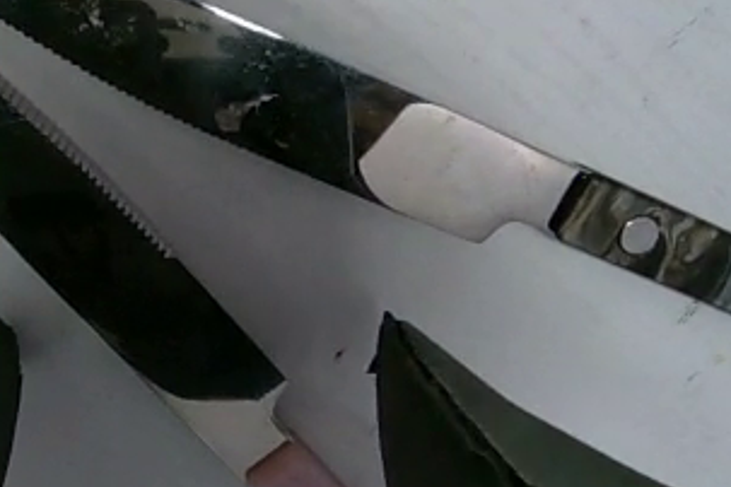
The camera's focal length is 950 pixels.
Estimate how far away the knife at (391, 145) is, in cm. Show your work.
Actual span ≈ 1.7 cm
Endpoints: (369, 198), (414, 94)
Span in pixels = sqrt((414 - 369)^2 + (198 - 94)^2) = 113 px
Distance = focal length * actual span / span in pixels = 950 * 1.7 / 113 = 14.3 cm
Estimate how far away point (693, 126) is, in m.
0.150
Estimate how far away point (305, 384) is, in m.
0.158
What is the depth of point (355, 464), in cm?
16.5
